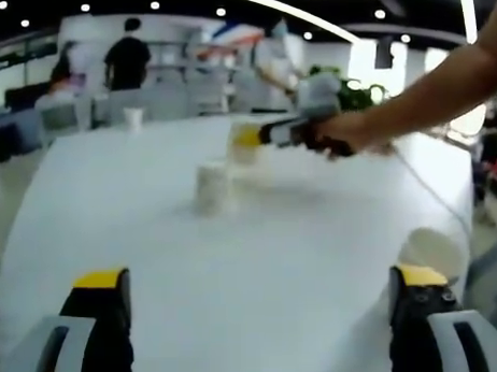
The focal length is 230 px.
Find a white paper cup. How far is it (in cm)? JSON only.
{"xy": [214, 199], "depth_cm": 36.0}
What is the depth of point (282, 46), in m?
1.668
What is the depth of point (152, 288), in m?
0.221
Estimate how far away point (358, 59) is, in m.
4.785
